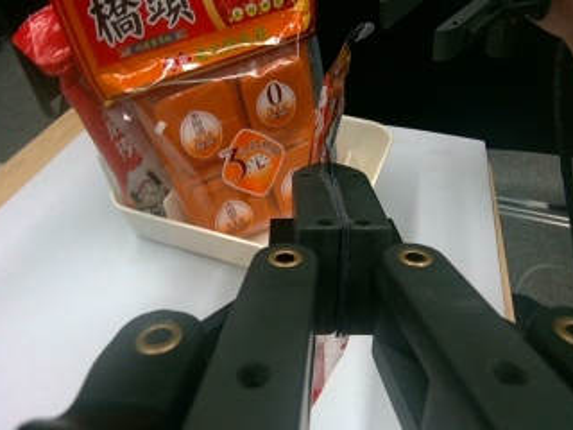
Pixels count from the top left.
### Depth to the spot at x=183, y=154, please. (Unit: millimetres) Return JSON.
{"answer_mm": 302}

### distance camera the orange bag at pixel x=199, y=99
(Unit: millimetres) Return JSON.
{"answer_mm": 296}

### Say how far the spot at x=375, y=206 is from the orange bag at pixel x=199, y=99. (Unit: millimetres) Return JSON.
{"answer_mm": 233}

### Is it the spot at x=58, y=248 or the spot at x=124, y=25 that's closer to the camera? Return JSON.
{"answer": "spot at x=124, y=25"}

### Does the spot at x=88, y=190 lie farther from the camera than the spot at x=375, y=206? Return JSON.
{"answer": true}

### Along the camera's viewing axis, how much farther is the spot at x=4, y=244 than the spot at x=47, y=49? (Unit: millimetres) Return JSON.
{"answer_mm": 143}

